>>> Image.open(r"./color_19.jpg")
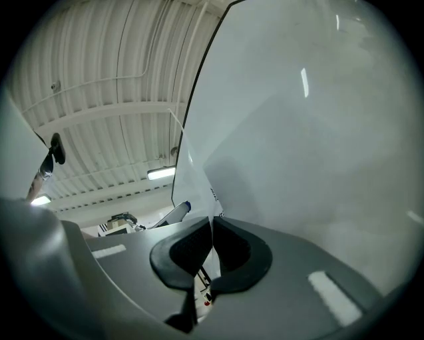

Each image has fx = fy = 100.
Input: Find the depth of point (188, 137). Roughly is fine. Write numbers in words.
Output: three hundred sixty-three millimetres
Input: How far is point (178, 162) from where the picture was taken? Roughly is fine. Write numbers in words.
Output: five hundred twenty-six millimetres
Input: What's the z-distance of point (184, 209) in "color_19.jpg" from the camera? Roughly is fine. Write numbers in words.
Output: two hundred five millimetres
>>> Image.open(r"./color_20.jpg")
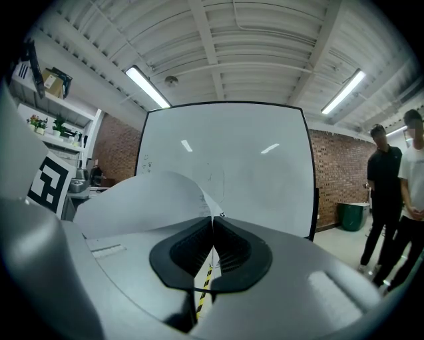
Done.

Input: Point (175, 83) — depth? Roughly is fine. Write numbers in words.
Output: one thousand one hundred forty-nine millimetres
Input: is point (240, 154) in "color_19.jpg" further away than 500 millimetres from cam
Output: no
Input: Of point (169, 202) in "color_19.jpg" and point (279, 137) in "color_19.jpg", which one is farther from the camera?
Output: point (169, 202) in "color_19.jpg"
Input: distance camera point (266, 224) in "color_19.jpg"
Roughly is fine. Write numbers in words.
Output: one hundred fifty millimetres
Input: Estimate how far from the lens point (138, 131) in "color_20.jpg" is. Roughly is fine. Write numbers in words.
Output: two thousand seven hundred fifty-two millimetres
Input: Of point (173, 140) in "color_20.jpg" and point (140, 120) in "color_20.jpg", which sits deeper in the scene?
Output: point (140, 120) in "color_20.jpg"
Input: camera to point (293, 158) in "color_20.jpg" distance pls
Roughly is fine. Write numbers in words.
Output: four hundred ninety-three millimetres
